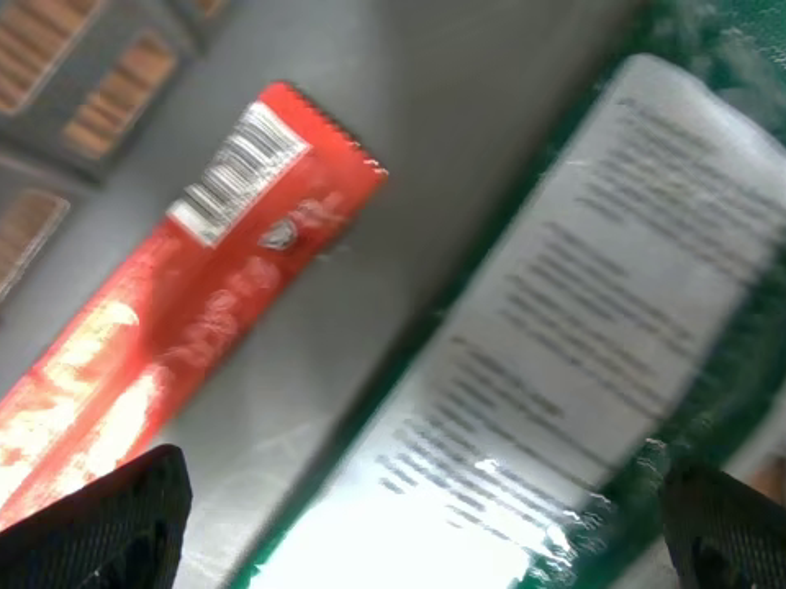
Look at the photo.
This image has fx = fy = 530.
Question: fingertips to the red bar wrapper, forward component along the gripper's pointing direction only (centimetres)? Leave out the unit.
Answer: 3.1

Question: Lateral shift needed to align the end effector with the red bar wrapper (centimetres)?
Answer: left: 5.4

